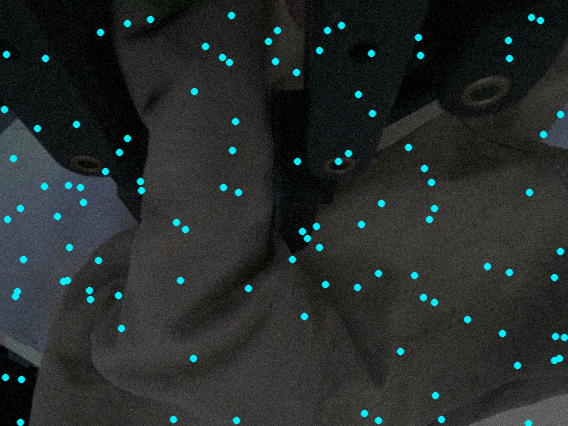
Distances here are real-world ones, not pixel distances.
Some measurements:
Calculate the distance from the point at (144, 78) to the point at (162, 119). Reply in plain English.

My estimate is 8 millimetres.

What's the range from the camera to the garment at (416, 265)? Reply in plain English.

Maybe 126 millimetres.

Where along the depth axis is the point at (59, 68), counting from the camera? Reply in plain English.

Around 50 millimetres.

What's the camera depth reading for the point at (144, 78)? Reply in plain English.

It's roughly 65 millimetres from the lens.

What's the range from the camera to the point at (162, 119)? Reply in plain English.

Depth: 66 millimetres.

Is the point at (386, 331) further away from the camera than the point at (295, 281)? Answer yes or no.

yes

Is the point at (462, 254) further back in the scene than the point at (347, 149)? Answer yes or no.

yes

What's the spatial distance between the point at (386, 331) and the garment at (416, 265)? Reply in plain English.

It's about 23 millimetres.

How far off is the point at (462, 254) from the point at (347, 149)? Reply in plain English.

That's roughly 76 millimetres.

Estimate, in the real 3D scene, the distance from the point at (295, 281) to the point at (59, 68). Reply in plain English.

About 68 millimetres apart.

